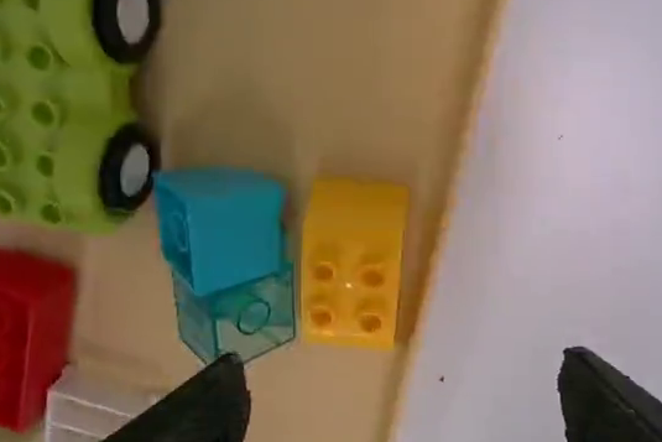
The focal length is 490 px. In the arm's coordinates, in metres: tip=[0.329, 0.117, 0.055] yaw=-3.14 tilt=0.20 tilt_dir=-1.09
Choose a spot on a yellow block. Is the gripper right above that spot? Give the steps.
Yellow block: pixel (355, 259)
Where the gripper would land: (425, 235)
Error right in the picture ≈ -0.021 m
Error up in the picture ≈ -0.002 m
Picture right, in the arm's axes = (cos(yaw), sin(yaw)) = (cos(-3.14), sin(-3.14)) = (-1.000, -0.002)
Picture up, in the arm's axes = (-sin(yaw), cos(yaw)) = (0.002, -1.000)
Move = error right · picture right + error up · picture up = -0.021 · (-1.000, -0.002) + (-0.002) · (0.002, -1.000) = (0.021, 0.002) m
New position = tip + move = (0.329, 0.117) + (0.021, 0.002) = (0.350, 0.119) m
Length of the move = √(0.021² + 0.002²) = 0.021 m
Lined up (within 0.02 m)? 0.021 ≥ 0.02, so no
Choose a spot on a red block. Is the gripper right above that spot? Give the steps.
Red block: pixel (27, 333)
Where the gripper would land: (425, 235)
Error right in the picture ≈ -0.143 m
Error up in the picture ≈ -0.035 m
Picture right, in the arm's axes = (cos(yaw), sin(yaw)) = (cos(-3.14), sin(-3.14)) = (-1.000, -0.002)
Picture up, in the arm's axes = (-sin(yaw), cos(yaw)) = (0.002, -1.000)
Move = error right · picture right + error up · picture up = -0.143 · (-1.000, -0.002) + (-0.035) · (0.002, -1.000) = (0.143, 0.035) m
New position = tip + move = (0.329, 0.117) + (0.143, 0.035) = (0.472, 0.152) m
Length of the move = √(0.143² + 0.035²) = 0.147 m
Lined up (within 0.02 m)? 0.147 ≥ 0.02, so no
